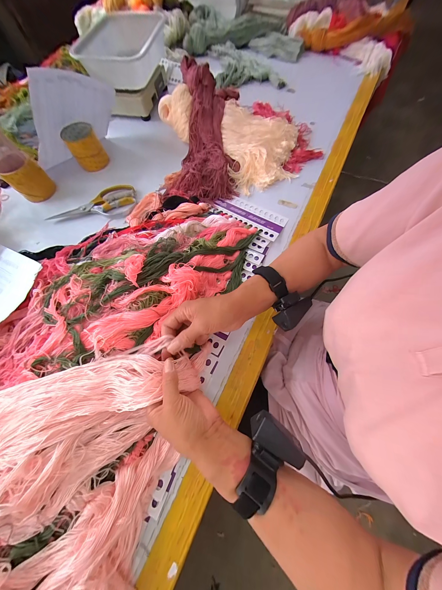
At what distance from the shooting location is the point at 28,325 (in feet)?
1.134

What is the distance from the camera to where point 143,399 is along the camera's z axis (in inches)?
10.27

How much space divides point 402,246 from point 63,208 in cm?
68.8

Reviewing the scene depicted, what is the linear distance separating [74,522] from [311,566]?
28.0 centimetres

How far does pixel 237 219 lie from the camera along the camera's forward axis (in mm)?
463

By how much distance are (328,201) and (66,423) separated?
649mm

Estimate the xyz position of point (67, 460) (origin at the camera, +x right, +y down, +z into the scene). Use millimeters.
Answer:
(-199, 214, 253)

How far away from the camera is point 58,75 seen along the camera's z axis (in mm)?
433

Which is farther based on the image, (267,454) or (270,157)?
(270,157)

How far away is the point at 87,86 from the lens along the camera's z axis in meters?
0.490

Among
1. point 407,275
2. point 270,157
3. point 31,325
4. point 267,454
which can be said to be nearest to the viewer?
point 407,275

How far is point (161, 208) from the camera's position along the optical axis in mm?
455

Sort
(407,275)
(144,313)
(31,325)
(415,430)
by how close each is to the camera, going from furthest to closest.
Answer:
(31,325)
(144,313)
(407,275)
(415,430)

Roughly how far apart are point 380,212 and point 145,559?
0.538 m

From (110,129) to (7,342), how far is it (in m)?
0.684

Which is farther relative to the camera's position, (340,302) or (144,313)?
(144,313)

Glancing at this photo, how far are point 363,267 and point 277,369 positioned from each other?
10.09 inches

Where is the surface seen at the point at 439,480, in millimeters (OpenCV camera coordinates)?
(151, 128, 134)

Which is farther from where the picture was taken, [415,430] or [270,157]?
[270,157]

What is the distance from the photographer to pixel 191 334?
27.9 centimetres

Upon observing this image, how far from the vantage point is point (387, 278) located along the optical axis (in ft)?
0.650

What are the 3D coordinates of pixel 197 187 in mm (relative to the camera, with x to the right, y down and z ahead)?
(-58, -266, 483)

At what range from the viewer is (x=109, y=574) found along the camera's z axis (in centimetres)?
23.8
